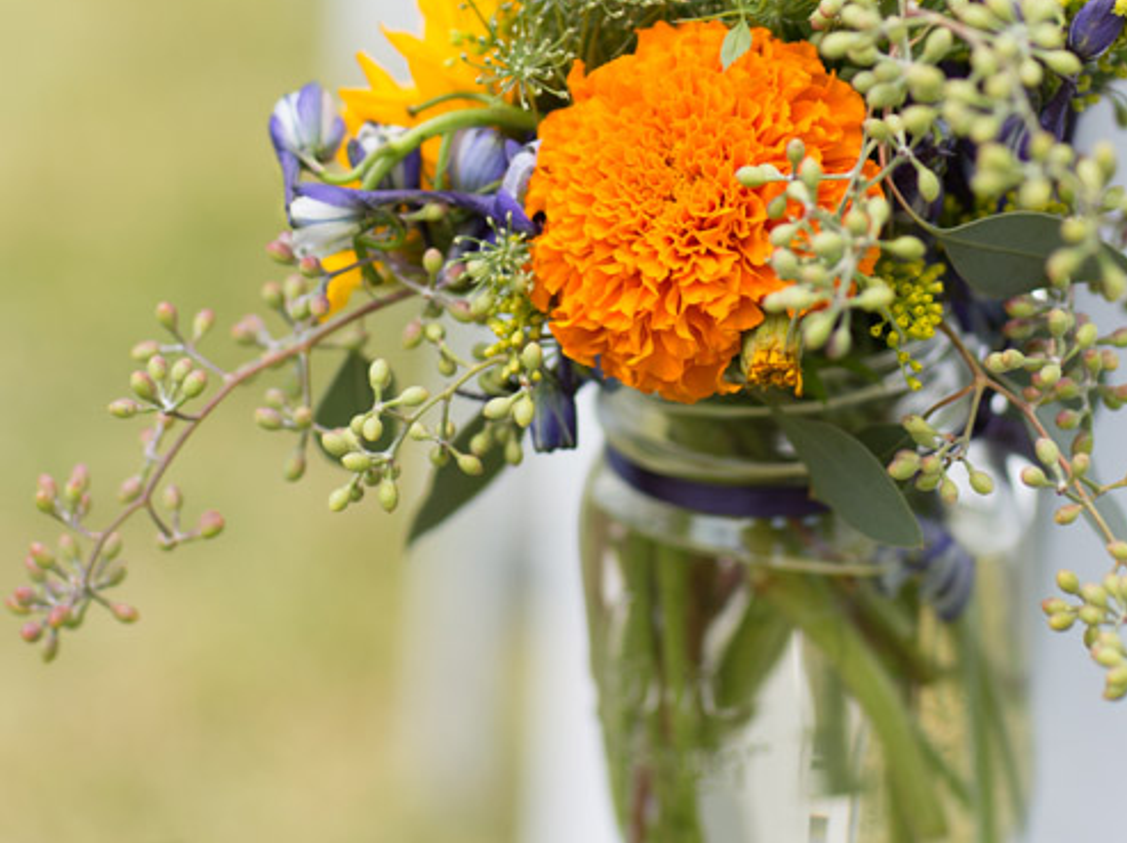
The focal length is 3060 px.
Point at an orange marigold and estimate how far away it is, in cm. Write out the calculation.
Location: (677, 197)
Opposite edges: (600, 366), (755, 33)
Apparent size = sqrt((755 - 600)^2 + (366 - 33)^2) = 367 px
Real size: about 6.3 cm
Depth = focal length * real size / apparent size = 3060 * 6.3 / 367 = 52.5 cm
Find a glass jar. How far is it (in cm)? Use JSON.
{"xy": [801, 691], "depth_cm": 63.4}
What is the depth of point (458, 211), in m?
0.56
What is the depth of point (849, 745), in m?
0.64
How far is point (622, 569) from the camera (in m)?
0.64
